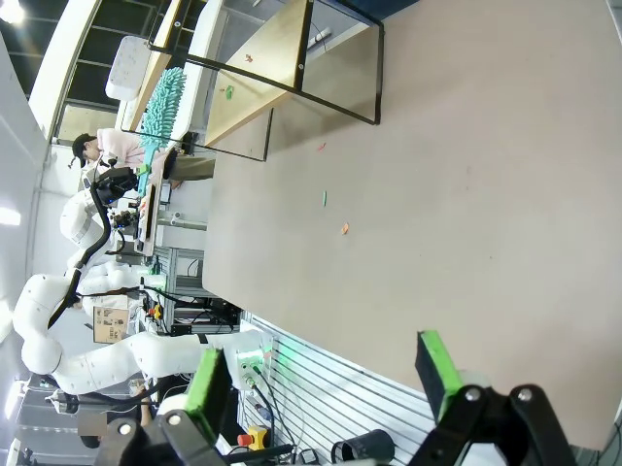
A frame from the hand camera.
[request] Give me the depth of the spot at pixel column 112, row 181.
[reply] roughly 34.4 in
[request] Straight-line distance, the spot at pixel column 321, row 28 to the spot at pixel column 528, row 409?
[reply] roughly 99.5 in
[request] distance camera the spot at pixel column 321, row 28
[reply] roughly 83.0 in
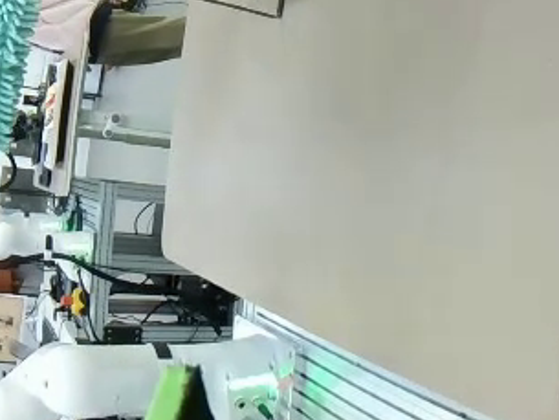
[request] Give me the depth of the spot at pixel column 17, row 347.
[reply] roughly 122.5 in
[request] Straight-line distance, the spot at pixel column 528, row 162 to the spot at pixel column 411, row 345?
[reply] roughly 8.0 in
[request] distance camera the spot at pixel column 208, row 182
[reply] roughly 41.1 in
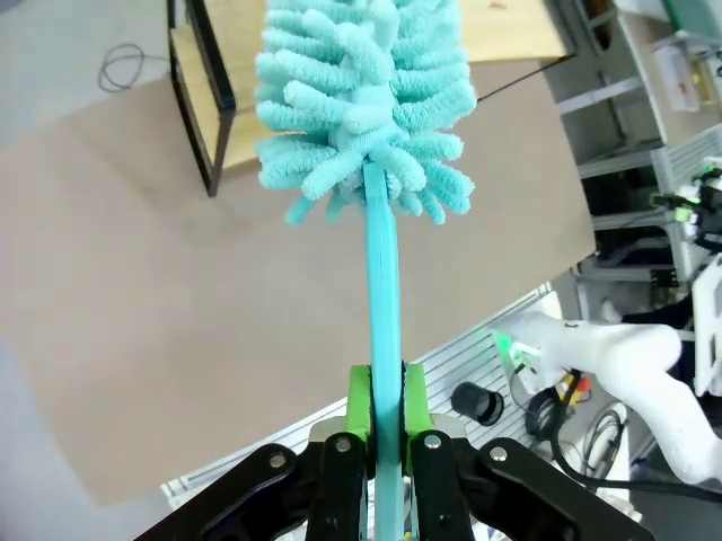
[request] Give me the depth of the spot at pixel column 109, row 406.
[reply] roughly 20.7 in
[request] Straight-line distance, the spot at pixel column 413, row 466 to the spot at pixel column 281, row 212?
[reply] roughly 22.1 in
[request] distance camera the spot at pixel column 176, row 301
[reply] roughly 22.2 in
